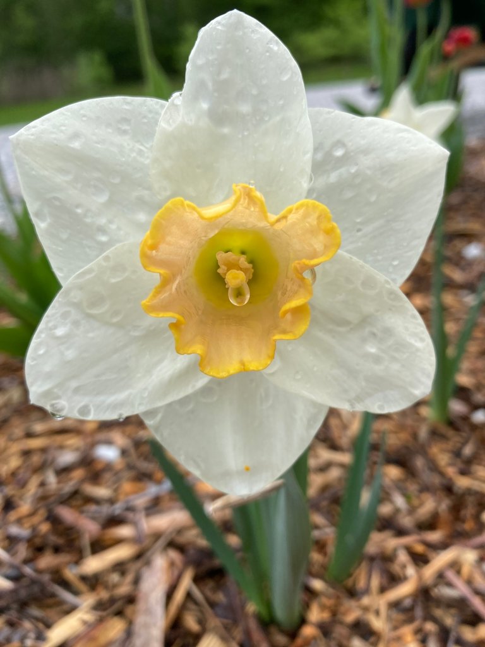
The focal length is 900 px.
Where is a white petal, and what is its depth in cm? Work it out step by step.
Position in the image: (235, 119)
Opposite edges: (221, 199), (252, 19)
Size in pixels = sqrt((252 - 221)^2 + (199 - 19)^2) = 183 px
Actual size ≈ 3.9 cm
Depth = focal length * actual size / size in pixels = 900 * 3.9 / 183 = 19.2 cm
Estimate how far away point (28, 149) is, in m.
0.187
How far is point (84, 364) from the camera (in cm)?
19.0
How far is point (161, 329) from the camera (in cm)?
19.8
